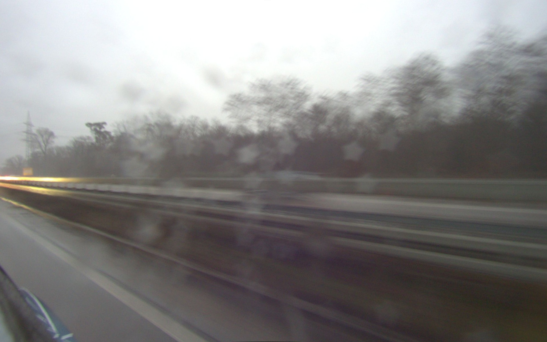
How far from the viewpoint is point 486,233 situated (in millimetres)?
2947

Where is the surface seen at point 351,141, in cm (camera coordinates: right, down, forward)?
(1042, -352, 3574)

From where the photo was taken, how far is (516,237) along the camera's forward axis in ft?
8.36

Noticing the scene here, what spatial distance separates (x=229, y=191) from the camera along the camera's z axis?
204 inches

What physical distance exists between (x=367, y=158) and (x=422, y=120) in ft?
62.8

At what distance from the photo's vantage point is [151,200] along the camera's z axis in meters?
7.48

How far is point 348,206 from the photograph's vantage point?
12.6ft

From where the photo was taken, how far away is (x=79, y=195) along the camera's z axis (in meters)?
10.6

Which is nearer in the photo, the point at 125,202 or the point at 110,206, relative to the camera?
the point at 125,202

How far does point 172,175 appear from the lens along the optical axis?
5335cm

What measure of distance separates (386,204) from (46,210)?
1234 centimetres

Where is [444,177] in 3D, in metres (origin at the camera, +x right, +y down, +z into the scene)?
(1.93, 0.08, 3.12)

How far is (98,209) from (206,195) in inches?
263

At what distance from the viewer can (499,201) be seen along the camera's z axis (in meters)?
2.71

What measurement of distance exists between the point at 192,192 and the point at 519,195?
5.36 metres

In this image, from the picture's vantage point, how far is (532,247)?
2.43 metres

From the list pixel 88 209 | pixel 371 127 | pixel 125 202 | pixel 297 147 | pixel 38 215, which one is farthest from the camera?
pixel 371 127

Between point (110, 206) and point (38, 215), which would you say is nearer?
point (110, 206)

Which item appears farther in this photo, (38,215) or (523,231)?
(38,215)

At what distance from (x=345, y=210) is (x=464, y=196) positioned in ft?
4.56

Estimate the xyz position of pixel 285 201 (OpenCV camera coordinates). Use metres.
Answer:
(0.24, 0.46, 4.39)

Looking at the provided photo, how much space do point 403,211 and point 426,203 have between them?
0.66 metres

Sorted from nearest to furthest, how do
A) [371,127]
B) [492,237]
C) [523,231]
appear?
[492,237]
[523,231]
[371,127]
